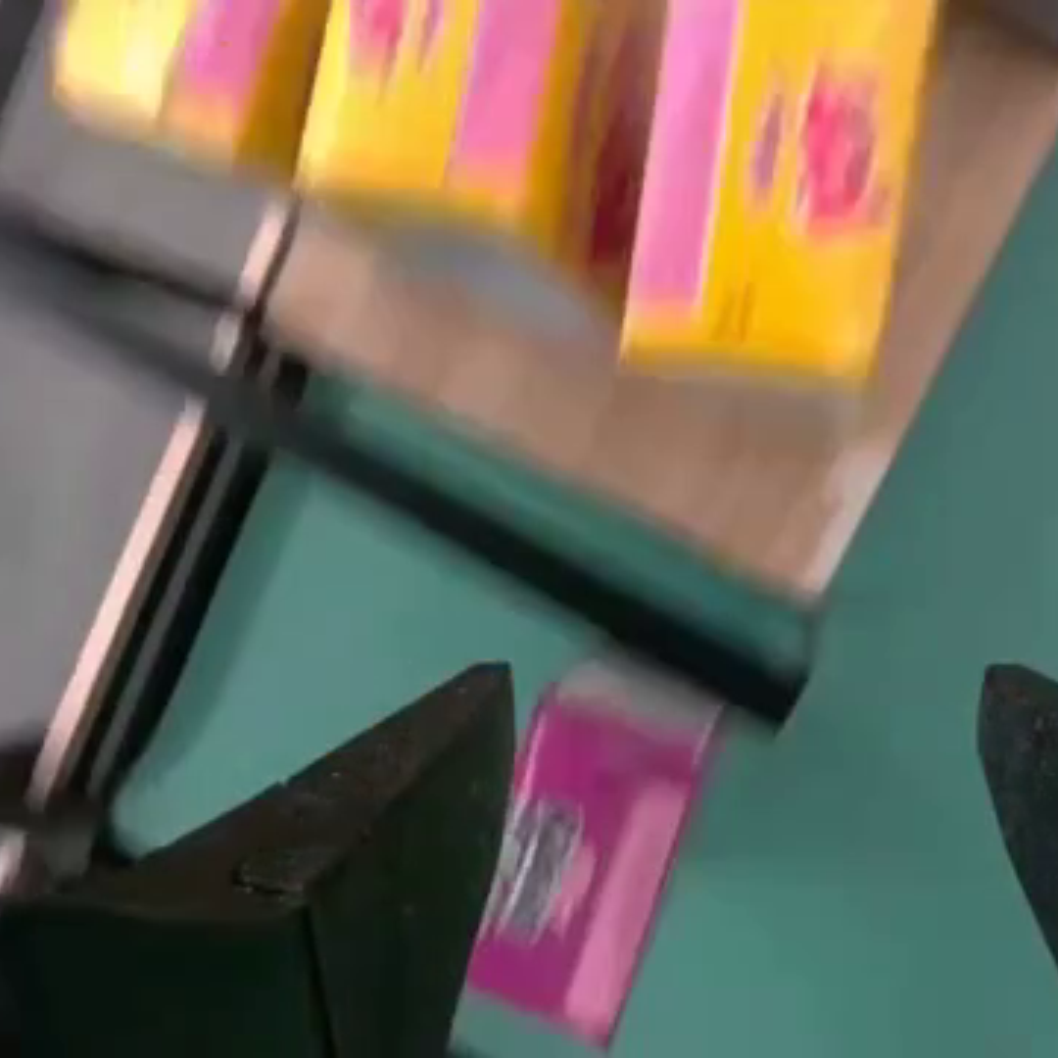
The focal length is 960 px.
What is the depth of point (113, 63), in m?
0.170
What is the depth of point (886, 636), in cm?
30.5
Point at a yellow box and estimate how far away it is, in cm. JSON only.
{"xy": [789, 98], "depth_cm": 15.7}
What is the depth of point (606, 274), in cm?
20.0
